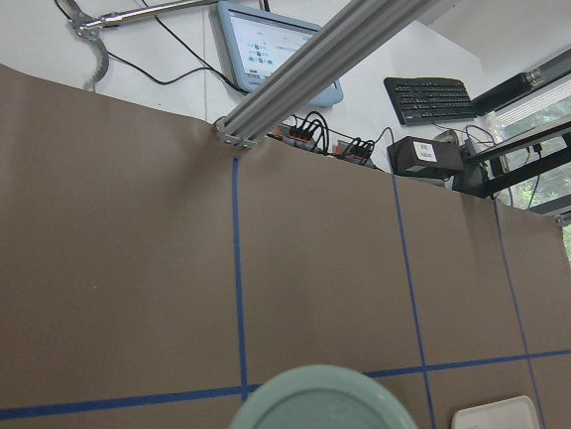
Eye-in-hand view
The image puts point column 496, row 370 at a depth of 36.7 inches.
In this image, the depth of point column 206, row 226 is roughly 25.1 inches.
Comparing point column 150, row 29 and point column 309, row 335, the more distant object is point column 150, row 29.
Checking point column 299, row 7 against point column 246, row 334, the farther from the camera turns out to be point column 299, row 7.
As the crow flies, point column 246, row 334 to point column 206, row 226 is 6.1 inches.
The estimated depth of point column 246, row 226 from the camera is 26.6 inches.
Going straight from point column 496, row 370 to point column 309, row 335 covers 18.9 inches.
